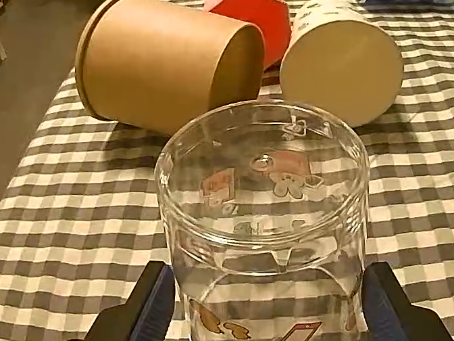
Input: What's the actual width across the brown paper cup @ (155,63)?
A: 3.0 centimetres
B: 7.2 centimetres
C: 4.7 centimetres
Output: B
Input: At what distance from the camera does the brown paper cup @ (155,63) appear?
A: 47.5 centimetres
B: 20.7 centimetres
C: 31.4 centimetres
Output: B
